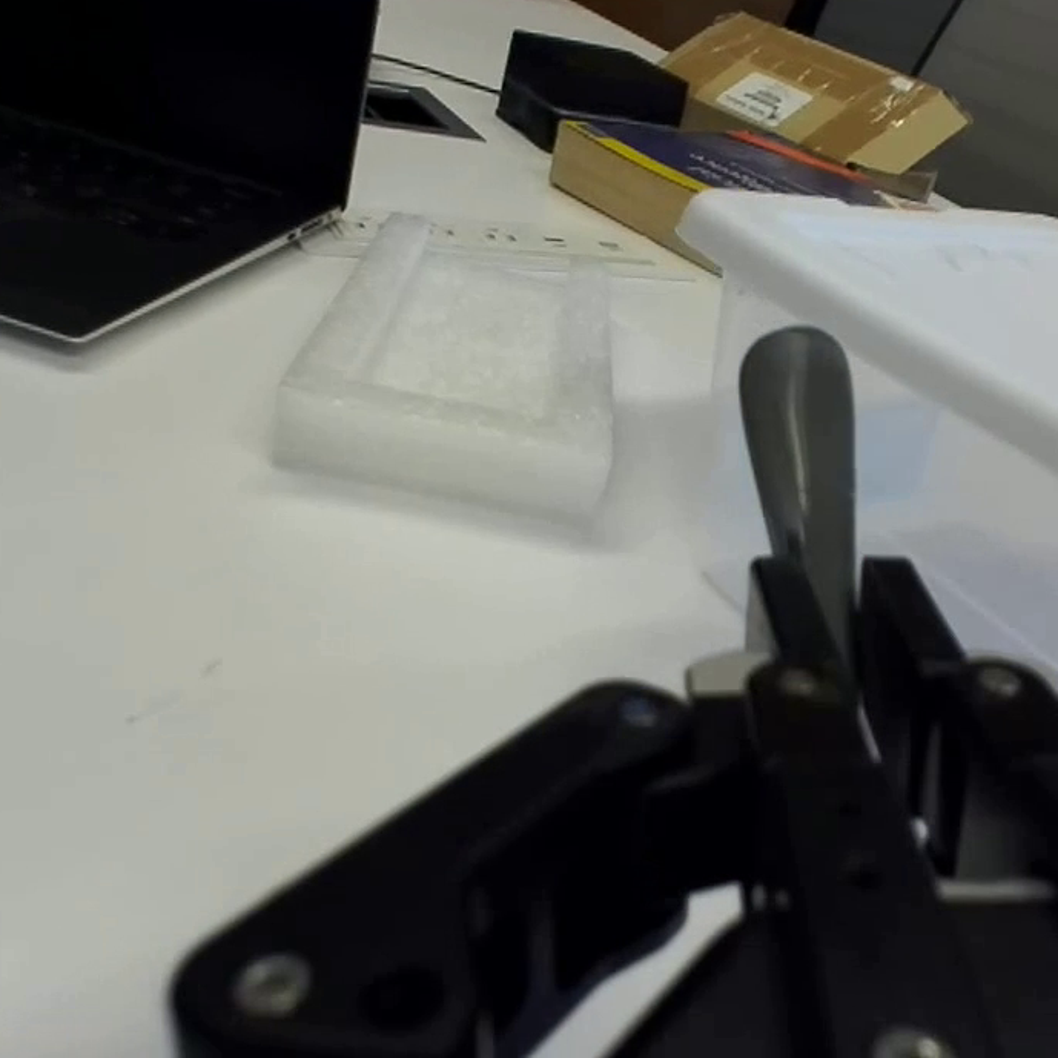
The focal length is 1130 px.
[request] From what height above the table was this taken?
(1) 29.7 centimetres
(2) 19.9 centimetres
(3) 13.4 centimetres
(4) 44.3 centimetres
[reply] (2) 19.9 centimetres
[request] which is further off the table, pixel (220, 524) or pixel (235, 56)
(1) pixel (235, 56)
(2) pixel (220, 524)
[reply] (1) pixel (235, 56)
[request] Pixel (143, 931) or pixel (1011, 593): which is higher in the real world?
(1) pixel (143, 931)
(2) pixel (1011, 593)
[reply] (2) pixel (1011, 593)
